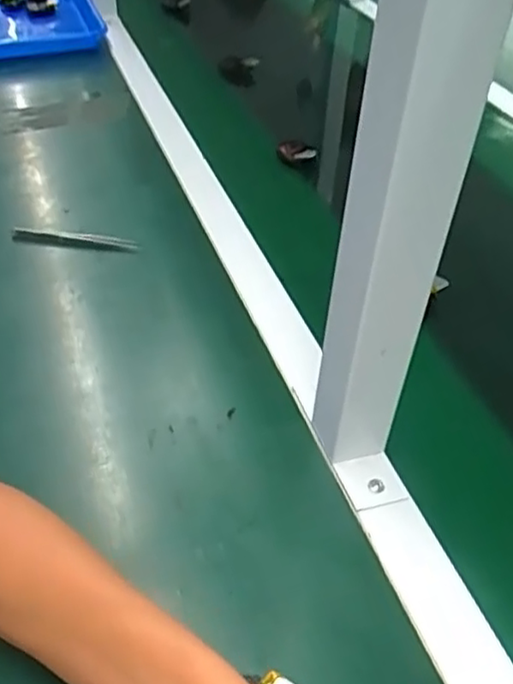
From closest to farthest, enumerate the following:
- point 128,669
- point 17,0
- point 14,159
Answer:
point 128,669
point 14,159
point 17,0

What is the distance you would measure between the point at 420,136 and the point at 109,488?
0.913 feet

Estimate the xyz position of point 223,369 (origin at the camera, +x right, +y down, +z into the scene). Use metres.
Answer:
(-0.028, 0.024, 0.529)

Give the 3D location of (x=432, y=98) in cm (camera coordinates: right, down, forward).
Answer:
(7.1, -9.8, 29.1)

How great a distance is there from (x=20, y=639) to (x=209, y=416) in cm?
21.4

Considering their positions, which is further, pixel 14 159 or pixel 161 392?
pixel 14 159

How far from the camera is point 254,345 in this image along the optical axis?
549mm

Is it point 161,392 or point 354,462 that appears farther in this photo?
point 161,392

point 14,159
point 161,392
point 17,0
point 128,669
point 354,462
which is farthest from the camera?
point 17,0

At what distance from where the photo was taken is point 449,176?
32.6 cm

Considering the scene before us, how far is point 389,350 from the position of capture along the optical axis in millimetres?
394

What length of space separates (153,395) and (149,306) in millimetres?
113

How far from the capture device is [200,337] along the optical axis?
0.55 meters

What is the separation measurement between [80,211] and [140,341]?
21.4cm

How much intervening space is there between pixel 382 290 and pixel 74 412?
23.9 cm

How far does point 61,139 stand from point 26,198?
13.9 cm

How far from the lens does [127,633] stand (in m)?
0.27

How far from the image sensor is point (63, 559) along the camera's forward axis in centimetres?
30.0

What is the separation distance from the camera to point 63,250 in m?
0.63

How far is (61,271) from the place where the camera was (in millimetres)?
604

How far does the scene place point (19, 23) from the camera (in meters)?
1.05

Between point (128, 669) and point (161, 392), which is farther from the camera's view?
point (161, 392)

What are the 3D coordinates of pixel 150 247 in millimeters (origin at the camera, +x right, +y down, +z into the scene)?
(-104, -88, 644)
